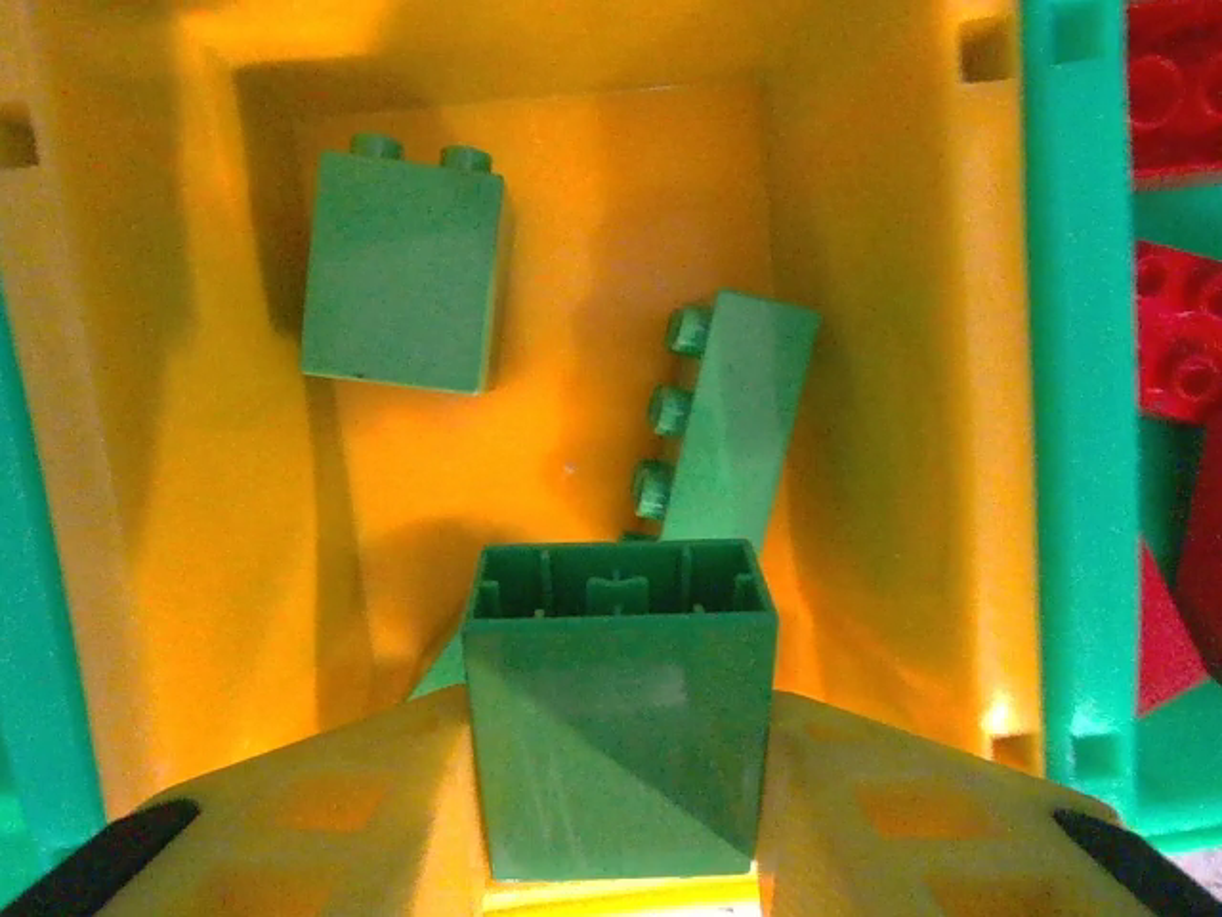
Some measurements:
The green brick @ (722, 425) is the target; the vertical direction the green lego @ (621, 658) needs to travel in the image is up.
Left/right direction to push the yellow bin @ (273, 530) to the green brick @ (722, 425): right.
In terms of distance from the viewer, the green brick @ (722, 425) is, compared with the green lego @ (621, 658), farther.
